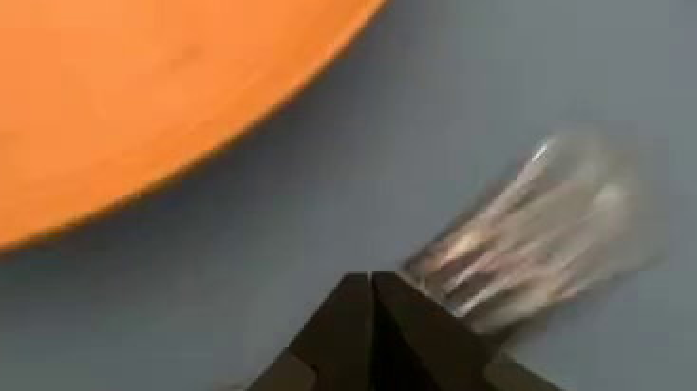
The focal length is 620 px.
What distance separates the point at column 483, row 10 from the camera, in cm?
about 14.8cm

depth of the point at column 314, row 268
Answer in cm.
about 12.4cm

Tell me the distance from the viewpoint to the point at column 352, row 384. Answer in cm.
about 6.6cm

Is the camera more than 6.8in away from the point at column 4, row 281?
no

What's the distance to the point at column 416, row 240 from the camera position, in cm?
about 12.7cm

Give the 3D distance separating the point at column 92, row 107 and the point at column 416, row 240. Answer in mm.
about 76mm

